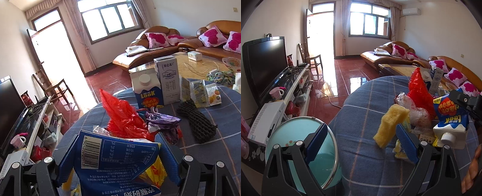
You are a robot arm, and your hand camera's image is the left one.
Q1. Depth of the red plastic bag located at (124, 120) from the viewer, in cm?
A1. 21.4 centimetres

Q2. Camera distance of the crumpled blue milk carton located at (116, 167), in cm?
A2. 8.8 centimetres

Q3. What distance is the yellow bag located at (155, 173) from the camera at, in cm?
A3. 13.7 centimetres

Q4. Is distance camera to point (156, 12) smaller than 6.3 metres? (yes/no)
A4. yes

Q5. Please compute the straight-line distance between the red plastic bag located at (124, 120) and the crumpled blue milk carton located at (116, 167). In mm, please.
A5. 127 millimetres

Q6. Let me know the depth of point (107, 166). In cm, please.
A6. 8.7 centimetres

